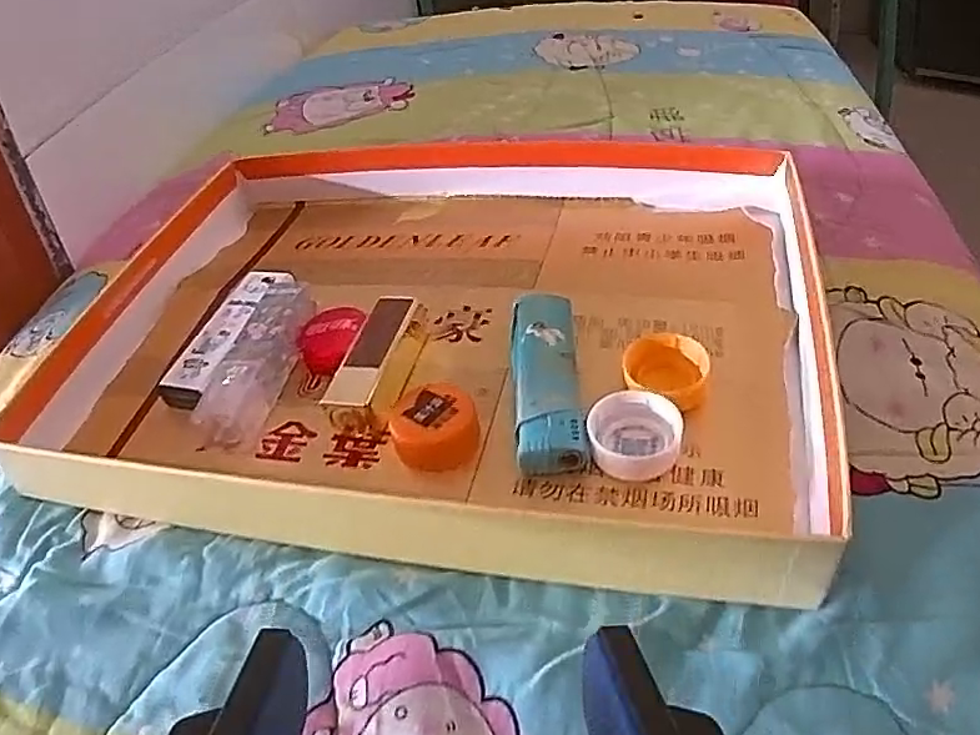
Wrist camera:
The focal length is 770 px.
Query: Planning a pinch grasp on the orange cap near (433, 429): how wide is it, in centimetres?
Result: 3.0
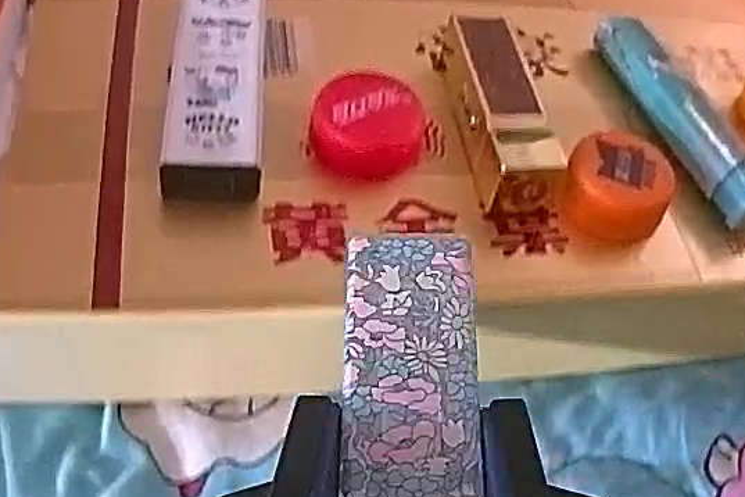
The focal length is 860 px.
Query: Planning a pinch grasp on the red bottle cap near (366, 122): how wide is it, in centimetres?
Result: 2.9
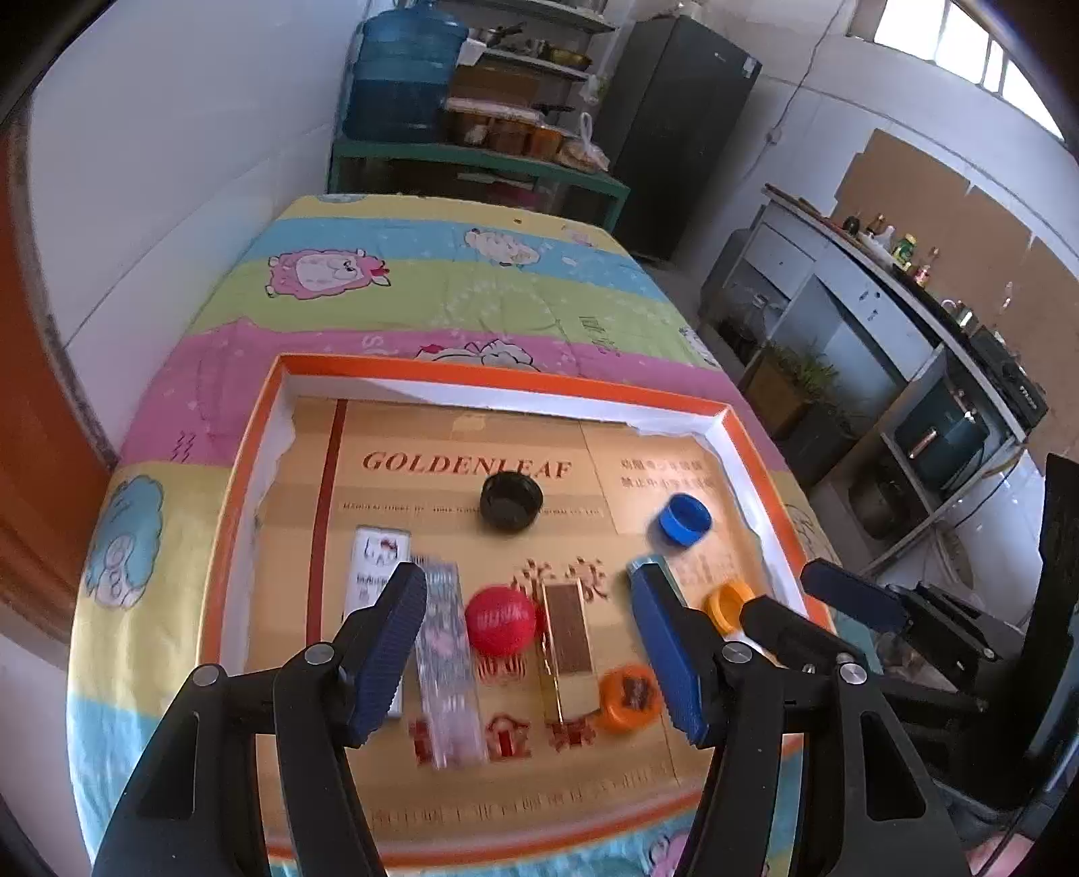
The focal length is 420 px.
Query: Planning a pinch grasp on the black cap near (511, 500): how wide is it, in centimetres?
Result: 2.9
